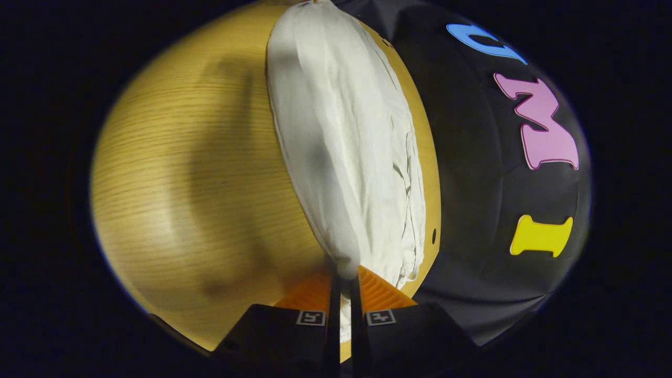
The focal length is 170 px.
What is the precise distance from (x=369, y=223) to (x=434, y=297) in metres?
0.689

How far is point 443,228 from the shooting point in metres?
0.547

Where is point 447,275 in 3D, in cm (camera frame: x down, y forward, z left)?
(39.2, 51.3, -46.4)

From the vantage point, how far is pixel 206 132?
70 millimetres

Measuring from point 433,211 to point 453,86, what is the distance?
56.2 cm

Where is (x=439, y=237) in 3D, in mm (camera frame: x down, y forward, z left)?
(188, 524, -381)

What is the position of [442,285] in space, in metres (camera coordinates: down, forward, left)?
(0.453, 0.517, -0.456)

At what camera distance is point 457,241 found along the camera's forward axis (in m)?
0.500

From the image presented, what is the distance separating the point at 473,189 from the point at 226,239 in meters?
0.633

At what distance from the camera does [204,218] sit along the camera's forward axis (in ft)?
0.234

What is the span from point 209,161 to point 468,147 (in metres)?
0.633

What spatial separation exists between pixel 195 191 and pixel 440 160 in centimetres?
66.0

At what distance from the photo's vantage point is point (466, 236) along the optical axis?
0.467 meters

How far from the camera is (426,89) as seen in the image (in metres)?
0.497

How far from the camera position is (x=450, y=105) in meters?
0.439

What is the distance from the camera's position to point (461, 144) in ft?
1.426

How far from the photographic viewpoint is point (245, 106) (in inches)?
3.44
